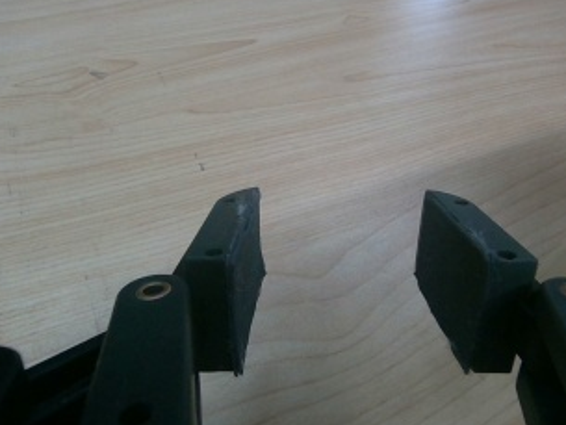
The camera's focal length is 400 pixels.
Tell me which of pixel (429, 154) and pixel (498, 340) is more distant from the lens. Return JSON. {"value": "pixel (429, 154)"}
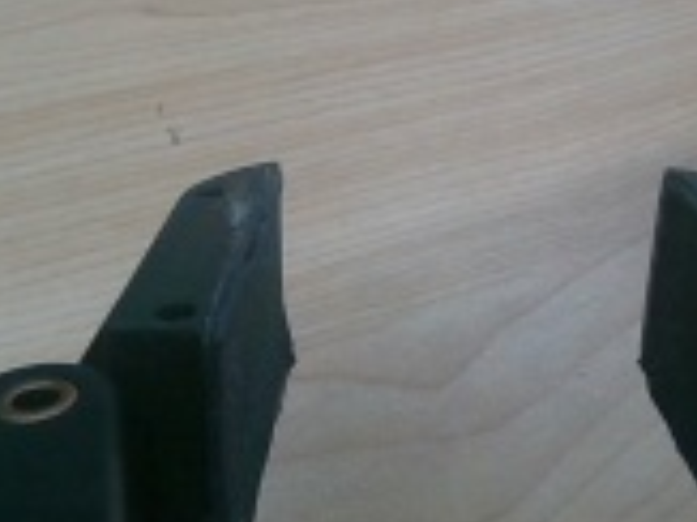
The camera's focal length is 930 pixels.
Tell me which of pixel (62, 130) and pixel (53, 459) is more distant from the lens. Return JSON. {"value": "pixel (62, 130)"}
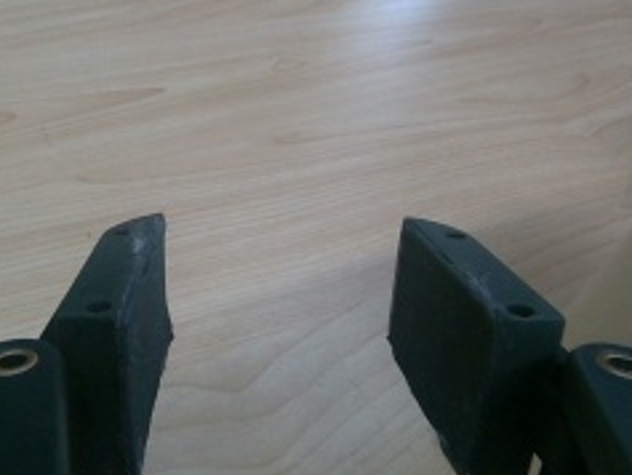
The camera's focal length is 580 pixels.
Tell me which of pixel (150, 12) and pixel (38, 233) is more distant from the lens. Return JSON. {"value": "pixel (150, 12)"}
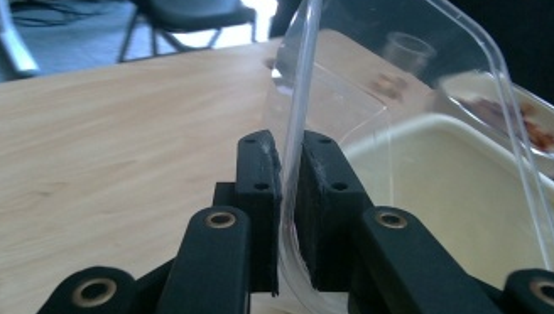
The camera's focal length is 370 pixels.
Tell me which of pixel (119, 80) and pixel (257, 7) is more distant from the lens. Return JSON. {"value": "pixel (257, 7)"}
